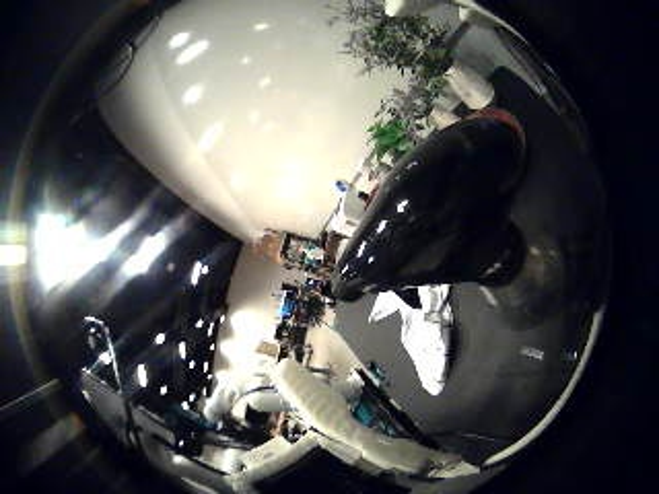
Query: Is the gap between the camera and the spot at [431, 369] smaller than 13 centimeters? True or false?
Result: false
Query: Checking: how far is the spot at [431, 369] from the spot at [266, 297], in cm?
Result: 505.6 centimeters
Query: In this picture, how far from the camera is the spot at [266, 241], in cm?
Result: 254.5 centimeters
Query: Compute the depth of the spot at [400, 379] in camera coordinates. In cm, please.
Result: 28.6 centimeters
Query: how far past the spot at [404, 143] is the spot at [266, 297], depth-wise
In cm, please.
Result: 420.7 centimeters
